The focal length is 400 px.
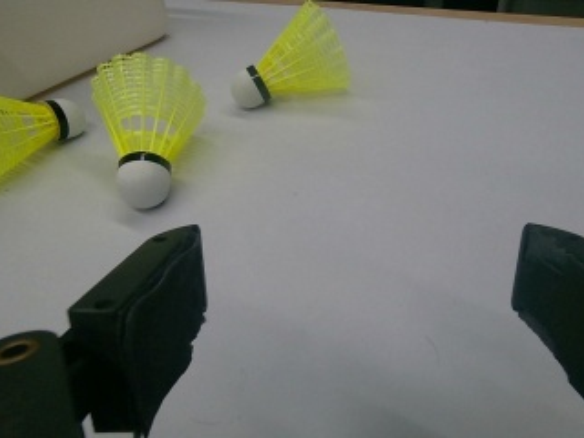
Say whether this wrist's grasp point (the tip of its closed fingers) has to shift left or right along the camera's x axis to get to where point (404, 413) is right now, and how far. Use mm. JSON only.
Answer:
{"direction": "right", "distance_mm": 18}

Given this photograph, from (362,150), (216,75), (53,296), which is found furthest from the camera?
(216,75)

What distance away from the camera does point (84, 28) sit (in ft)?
1.189

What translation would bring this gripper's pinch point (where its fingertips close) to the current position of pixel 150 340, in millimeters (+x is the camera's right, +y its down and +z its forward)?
(-42, 14, -42)

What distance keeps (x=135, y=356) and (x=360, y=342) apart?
0.321 ft

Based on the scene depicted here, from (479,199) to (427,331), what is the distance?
0.085m

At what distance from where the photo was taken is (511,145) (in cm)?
22.7

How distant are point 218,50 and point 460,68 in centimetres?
23.2

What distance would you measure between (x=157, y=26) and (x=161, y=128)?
0.850 ft

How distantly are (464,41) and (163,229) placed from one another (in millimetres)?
318

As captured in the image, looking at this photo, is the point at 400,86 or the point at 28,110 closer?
the point at 28,110

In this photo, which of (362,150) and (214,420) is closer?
(214,420)

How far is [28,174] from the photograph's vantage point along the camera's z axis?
0.265 meters

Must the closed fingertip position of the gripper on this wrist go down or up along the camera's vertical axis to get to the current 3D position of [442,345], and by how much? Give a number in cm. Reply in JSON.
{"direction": "down", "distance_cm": 4.0}

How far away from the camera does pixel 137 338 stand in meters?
0.066

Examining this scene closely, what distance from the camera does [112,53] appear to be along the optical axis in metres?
0.392

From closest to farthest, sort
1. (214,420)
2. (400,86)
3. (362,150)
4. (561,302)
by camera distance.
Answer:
(561,302)
(214,420)
(362,150)
(400,86)

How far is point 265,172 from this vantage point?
23.5 centimetres

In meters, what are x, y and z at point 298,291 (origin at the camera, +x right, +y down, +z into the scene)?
(0.003, 0.030, 0.167)

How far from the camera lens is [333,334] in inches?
5.90

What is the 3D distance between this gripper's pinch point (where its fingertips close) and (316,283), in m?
0.062

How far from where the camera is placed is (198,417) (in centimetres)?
13.4

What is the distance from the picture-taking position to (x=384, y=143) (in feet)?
0.798

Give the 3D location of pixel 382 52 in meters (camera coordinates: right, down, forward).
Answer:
(0.082, -0.152, 0.354)

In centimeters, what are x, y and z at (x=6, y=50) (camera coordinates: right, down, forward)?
(-21.7, -12.9, 31.9)

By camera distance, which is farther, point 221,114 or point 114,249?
point 221,114

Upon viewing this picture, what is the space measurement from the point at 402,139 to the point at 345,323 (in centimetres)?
13.7
